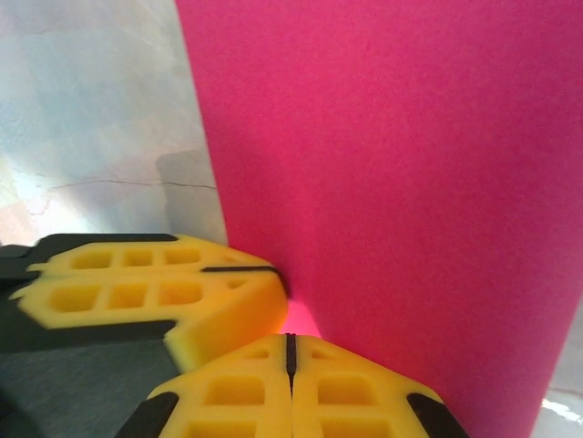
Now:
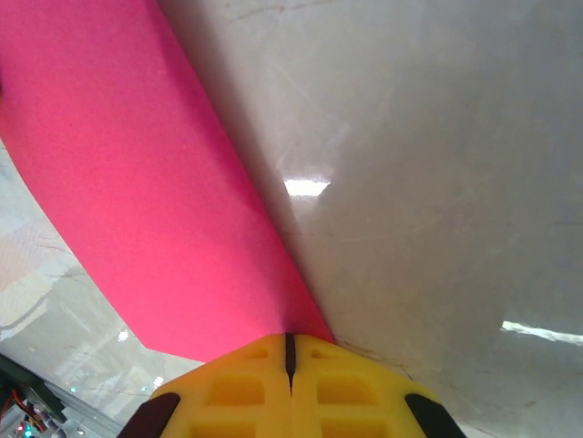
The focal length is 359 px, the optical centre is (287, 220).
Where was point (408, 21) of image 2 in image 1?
out of view
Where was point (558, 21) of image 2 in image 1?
out of view
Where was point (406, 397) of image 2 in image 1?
on the gripper
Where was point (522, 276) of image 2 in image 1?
out of view
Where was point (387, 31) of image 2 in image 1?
out of view
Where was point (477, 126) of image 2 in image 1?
out of view
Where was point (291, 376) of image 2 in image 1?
on the gripper
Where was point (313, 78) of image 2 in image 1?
out of view
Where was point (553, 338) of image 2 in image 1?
out of view
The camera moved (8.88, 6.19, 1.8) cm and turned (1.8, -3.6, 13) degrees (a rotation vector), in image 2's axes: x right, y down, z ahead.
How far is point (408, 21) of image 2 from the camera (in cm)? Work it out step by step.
Same point in image 1: out of view, so can't triangulate
Depth ≈ 4.3 cm
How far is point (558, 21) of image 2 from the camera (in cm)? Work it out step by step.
Same point in image 1: out of view, so can't triangulate
Depth ≈ 3.6 cm
